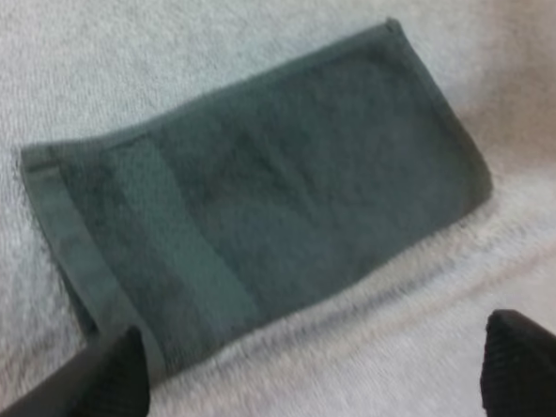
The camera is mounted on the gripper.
Of the two, the spot at pixel [530, 164] and the spot at pixel [433, 283], which is closest to the camera?
a. the spot at pixel [530, 164] b. the spot at pixel [433, 283]
Answer: b. the spot at pixel [433, 283]
Tell me if the towel near [262, 186] is nearer to the camera than 70 cm.
a. No b. Yes
Answer: b. Yes
So how much further back is the spot at pixel [421, 359] than the spot at pixel [17, 178], then?
a. 2.6 cm b. 7.5 cm c. 12.8 cm d. 4.4 cm
Answer: b. 7.5 cm
Give an estimate of the distance between the towel near [262, 186] and the spot at pixel [179, 79].
a. 16.2 cm b. 32.4 cm c. 64.8 cm d. 8.1 cm
Answer: d. 8.1 cm
Depth of the spot at pixel [179, 79] from the viewer?
a. 10.7 cm b. 34.7 cm c. 19.3 cm d. 62.6 cm
Answer: b. 34.7 cm
For this image, determine the depth of the spot at pixel [152, 311].
a. 30.8 cm b. 61.3 cm
Answer: a. 30.8 cm
The spot at pixel [381, 126] is how far from the camera?
a. 39.8 cm b. 62.0 cm c. 25.6 cm
Answer: a. 39.8 cm
